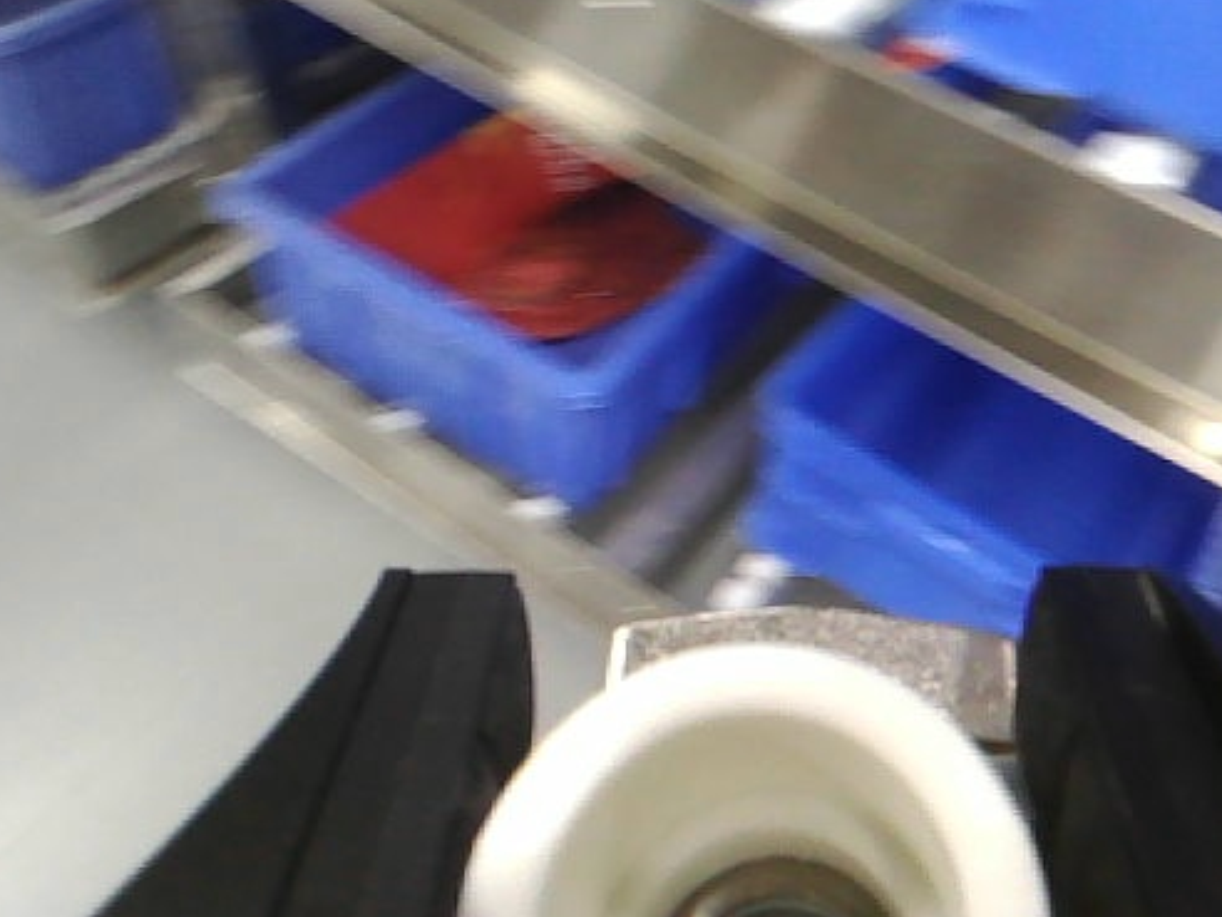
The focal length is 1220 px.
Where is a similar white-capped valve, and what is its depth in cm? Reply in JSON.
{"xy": [763, 796], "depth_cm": 10.6}
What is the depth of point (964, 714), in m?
0.118
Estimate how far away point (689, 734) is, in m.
0.100
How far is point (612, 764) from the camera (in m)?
0.095
